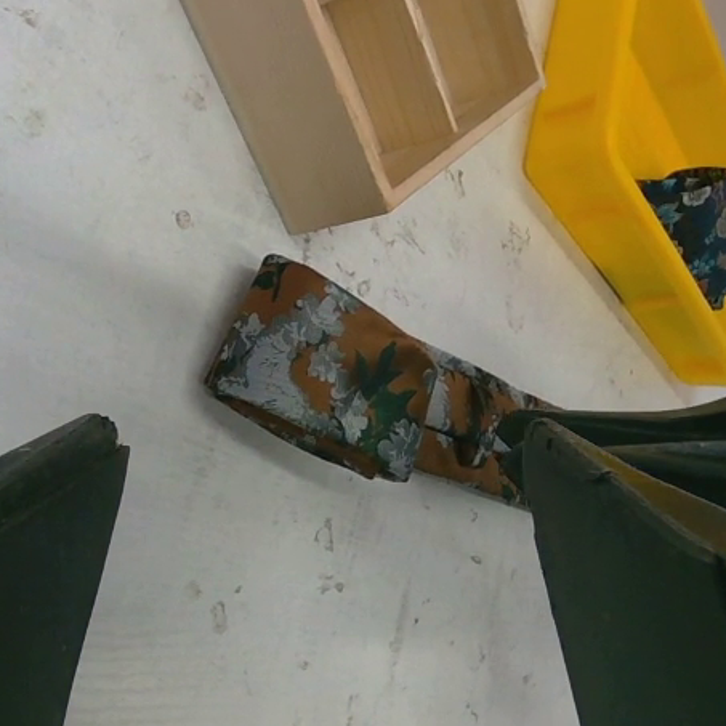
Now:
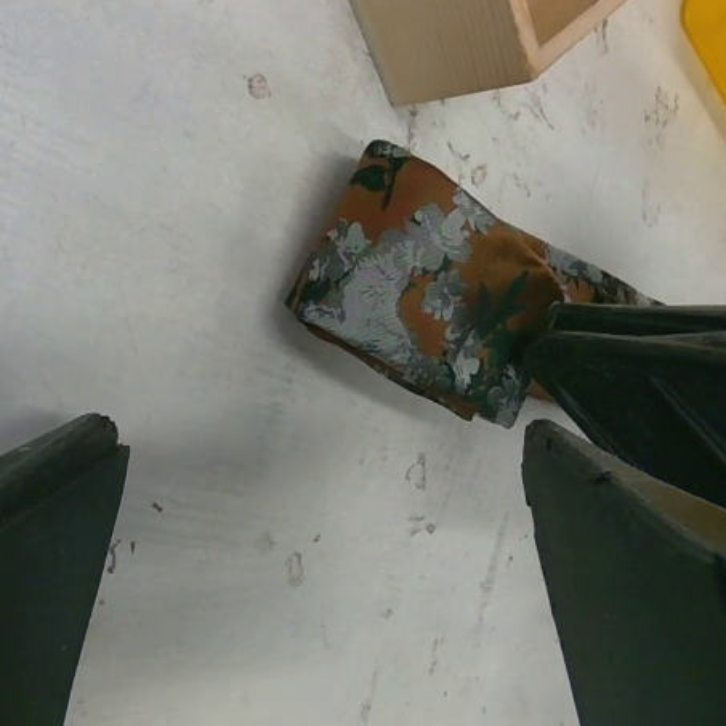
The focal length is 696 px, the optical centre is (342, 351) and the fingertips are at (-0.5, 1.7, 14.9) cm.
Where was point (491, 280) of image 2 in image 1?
[364, 349]
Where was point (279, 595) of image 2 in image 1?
[206, 640]
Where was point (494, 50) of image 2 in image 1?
[359, 191]
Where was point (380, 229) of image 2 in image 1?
[271, 316]
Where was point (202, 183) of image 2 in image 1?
[140, 289]
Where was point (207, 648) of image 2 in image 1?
[142, 686]
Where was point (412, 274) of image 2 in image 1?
[298, 347]
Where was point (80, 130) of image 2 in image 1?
[48, 249]
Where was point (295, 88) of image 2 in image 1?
[212, 221]
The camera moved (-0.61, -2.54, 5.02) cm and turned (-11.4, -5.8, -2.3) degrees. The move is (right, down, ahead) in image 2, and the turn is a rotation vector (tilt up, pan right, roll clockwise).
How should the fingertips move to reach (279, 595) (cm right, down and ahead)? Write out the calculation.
Same point in image 1: (206, 640)
Lens distortion: small
Corrected for the turn = (206, 640) rotated by (11.4, 5.8, 2.3) degrees = (276, 481)
Disparity in y = 481 - 595 = -114 px
Pixels from centre = 481 - 351 = 130 px
Depth = (focal length * move down - pixels from centre * move ahead) / disparity = (696 * (-2.54) - 130 * 5.02) / (-114) = (-1767.84 - 652.6) / (-114) = -2420.44 / (-114) = 21.2 cm
Right of the camera = (x - centre x) * depth / focal length = (279 - 342) * 21.2 / 696 = -1.9 cm
Down from the camera = (y - centre y) * depth / focal length = (595 - 351) * 21.2 / 696 = 7.4 cm
From the fingertips = (right, down, depth) - fingertips = (-1.9, 7.4, 21.2) - (-0.5, 1.7, 14.9) = (-1.4, 5.7, 6.3) cm
If I closed now, would that point be between the fingertips? no
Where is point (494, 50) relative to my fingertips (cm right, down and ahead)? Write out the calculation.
Same point in image 1: (359, 191)
Lens distortion: small
Corrected for the turn = (359, 191) rotated by (11.4, 5.8, 2.3) degrees = (444, 36)
Disparity in x = 444 - 494 = -50 px
Pixels from centre = 444 - 342 = 102 px
Depth = (focal length * move right - pixels from centre * move ahead) / disparity = (696 * (-0.61) - 102 * 5.02) / (-50) = (-424.56 - 512.04) / (-50) = -936.6 / (-50) = 18.7 cm
Right of the camera = (x - centre x) * depth / focal length = (494 - 342) * 18.7 / 696 = 4.1 cm
Down from the camera = (y - centre y) * depth / focal length = (50 - 351) * 18.7 / 696 = -8.1 cm
From the fingertips = (right, down, depth) - fingertips = (4.1, -8.1, 18.7) - (-0.5, 1.7, 14.9) = (4.6, -9.8, 3.8) cm
If I closed now, would that point be between the fingertips? no
